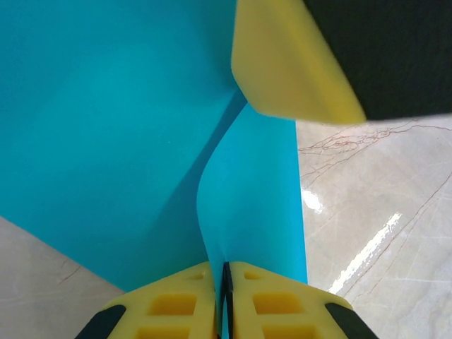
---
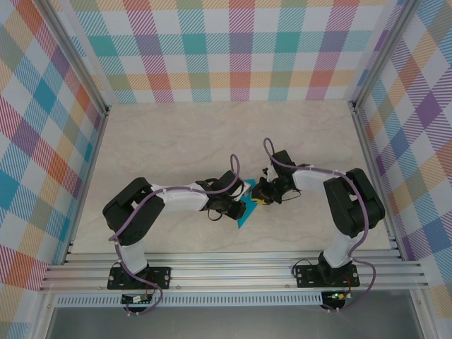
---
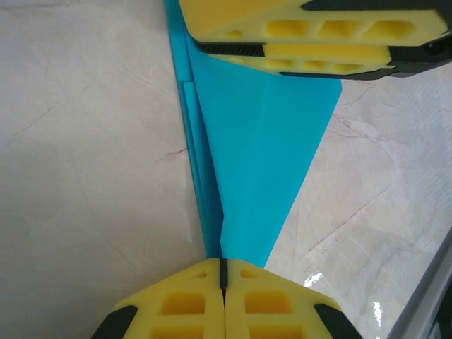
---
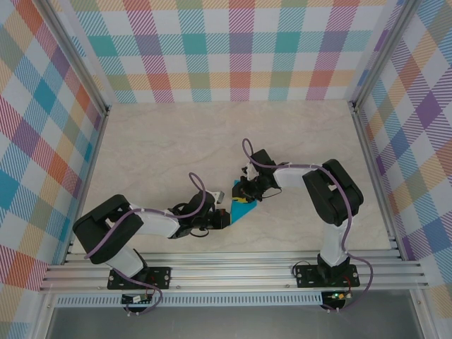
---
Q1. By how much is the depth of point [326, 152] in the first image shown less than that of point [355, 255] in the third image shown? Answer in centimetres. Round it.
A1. 5cm

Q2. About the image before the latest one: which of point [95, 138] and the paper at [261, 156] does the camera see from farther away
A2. The paper at [261, 156]

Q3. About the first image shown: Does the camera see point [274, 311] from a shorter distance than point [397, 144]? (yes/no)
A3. Yes

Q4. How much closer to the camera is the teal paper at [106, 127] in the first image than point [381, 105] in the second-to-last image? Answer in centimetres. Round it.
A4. 11cm

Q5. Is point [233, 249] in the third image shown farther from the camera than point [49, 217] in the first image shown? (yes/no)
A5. Yes

